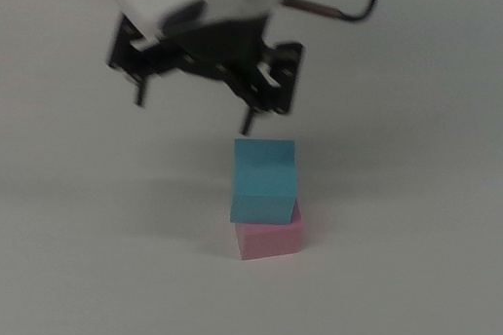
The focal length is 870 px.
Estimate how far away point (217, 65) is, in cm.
65.2
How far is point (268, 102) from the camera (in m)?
0.697
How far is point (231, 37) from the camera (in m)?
0.602
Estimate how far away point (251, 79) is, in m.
0.684
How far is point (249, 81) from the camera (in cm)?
68.1
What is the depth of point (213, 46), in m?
0.609
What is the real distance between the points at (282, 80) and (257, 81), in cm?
4.2
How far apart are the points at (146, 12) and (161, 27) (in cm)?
1.9
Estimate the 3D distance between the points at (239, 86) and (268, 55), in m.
0.034
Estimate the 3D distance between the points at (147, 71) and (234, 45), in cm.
10.3
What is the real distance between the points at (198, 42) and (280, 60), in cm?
7.7
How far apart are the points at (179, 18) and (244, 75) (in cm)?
14.7
